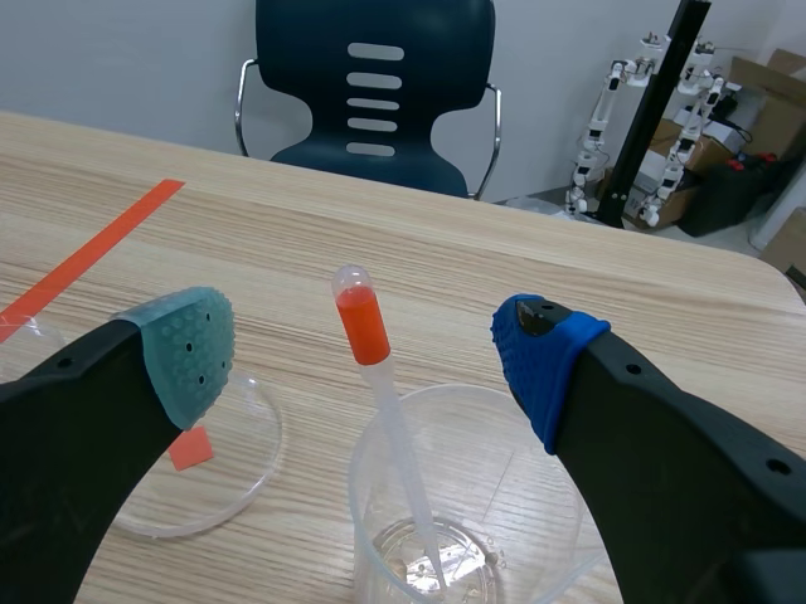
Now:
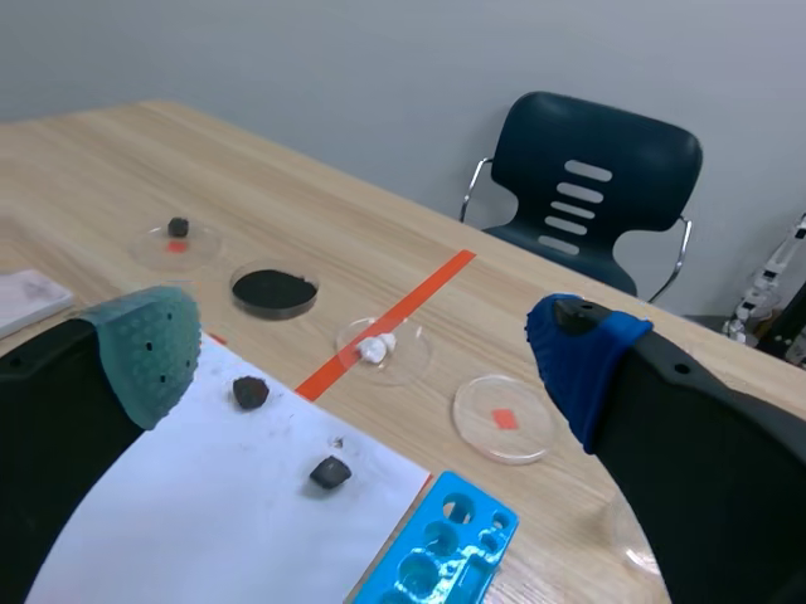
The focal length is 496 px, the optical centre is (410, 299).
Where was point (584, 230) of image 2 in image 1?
[394, 126]
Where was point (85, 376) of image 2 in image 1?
on the gripper
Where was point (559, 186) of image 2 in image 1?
[350, 78]
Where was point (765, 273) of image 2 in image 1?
[590, 133]
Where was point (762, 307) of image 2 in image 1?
[595, 169]
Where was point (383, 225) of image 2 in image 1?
[29, 173]
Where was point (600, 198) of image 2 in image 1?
[398, 82]
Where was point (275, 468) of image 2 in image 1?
out of view
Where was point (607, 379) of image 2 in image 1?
on the gripper
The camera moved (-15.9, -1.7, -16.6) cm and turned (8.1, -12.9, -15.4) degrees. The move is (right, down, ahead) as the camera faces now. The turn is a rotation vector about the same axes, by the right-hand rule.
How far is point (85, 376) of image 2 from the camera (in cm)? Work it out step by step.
In image 1: it moves with the camera, so can't triangulate
Estimated depth ≈ 8.8 cm
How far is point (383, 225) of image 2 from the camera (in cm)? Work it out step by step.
In image 1: (29, 173)
Lens distortion: too large to triangulate
Estimated depth ≈ 66.2 cm
